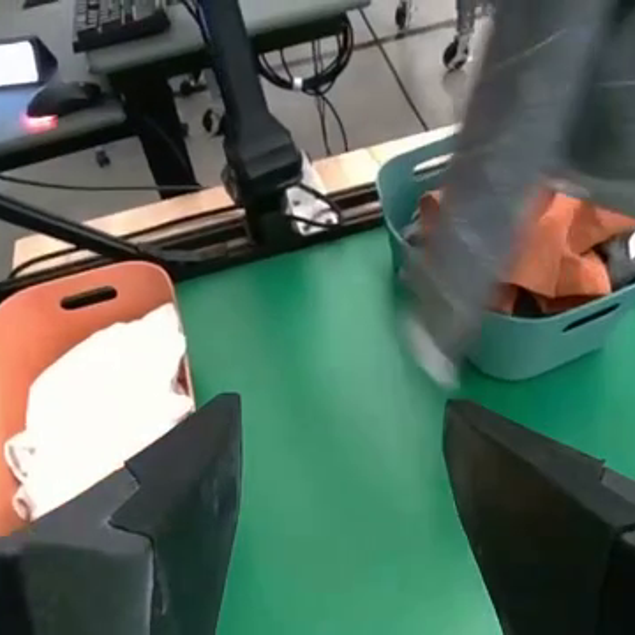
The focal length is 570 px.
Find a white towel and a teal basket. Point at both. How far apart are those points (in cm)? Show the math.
White towel: pixel (110, 403), depth ~ 51.5 cm
Teal basket: pixel (524, 344), depth ~ 52.2 cm
Difference in the image plane ~ 38.1 cm
Depth difference = 52.2 - 51.5 = 0.7 cm
Total distance = sqrt(difference in the image plane**2 + depth difference**2) = sqrt(38.1**2 + 0.7**2) = 38.1 cm
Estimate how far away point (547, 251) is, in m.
0.497
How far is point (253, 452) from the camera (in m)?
0.567
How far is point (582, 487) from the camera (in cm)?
7.0
